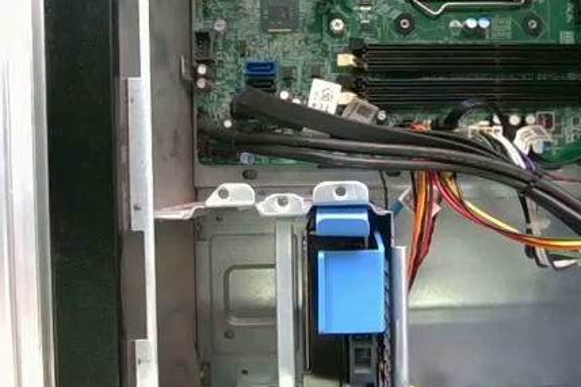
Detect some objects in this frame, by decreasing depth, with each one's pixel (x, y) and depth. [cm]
red and yellow wire: [424, 200]; 25.6 cm
blue plastic latch: [351, 282]; 16.3 cm
blue plastic latch: [329, 221]; 16.0 cm

